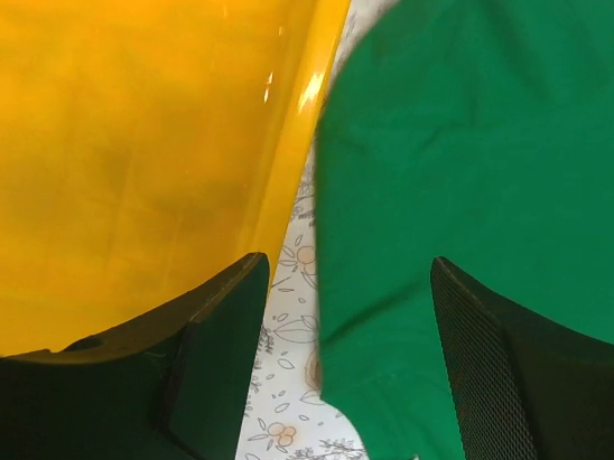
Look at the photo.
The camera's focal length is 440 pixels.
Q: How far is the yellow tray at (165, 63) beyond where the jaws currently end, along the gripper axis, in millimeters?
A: roughly 103 mm
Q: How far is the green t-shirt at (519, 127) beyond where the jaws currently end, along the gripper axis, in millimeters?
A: roughly 110 mm
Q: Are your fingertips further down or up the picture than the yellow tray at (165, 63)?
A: down
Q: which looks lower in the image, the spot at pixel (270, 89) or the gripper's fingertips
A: the gripper's fingertips
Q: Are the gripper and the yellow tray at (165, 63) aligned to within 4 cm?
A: no
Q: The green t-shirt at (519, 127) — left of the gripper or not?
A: no
